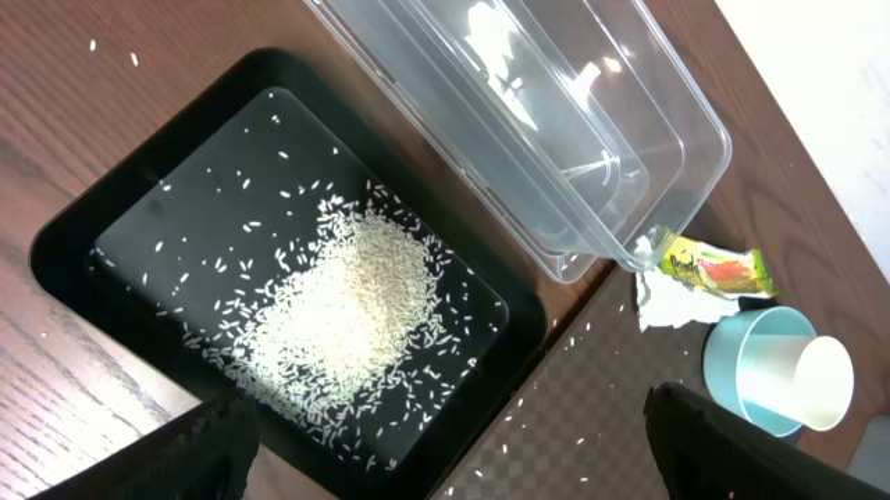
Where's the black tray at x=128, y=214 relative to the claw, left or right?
Looks like left.

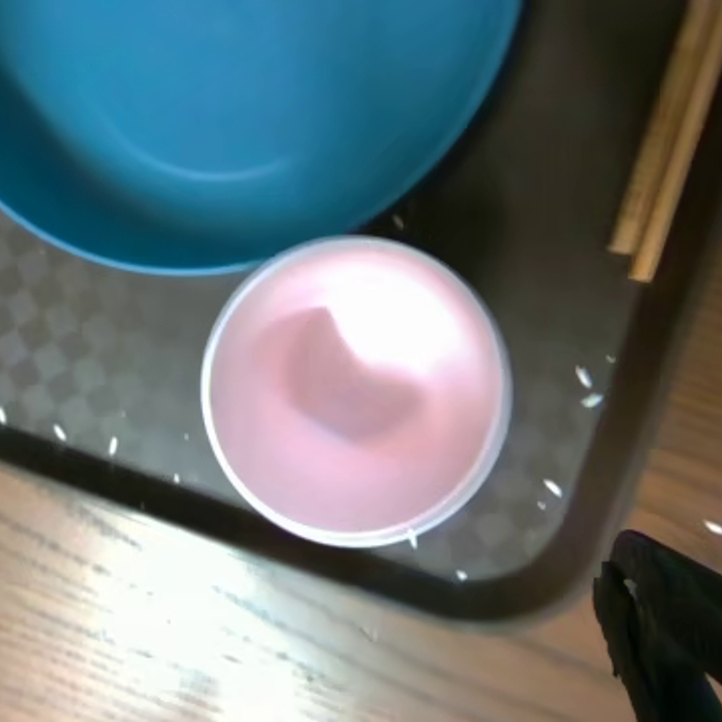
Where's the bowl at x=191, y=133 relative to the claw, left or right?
Looks like left.

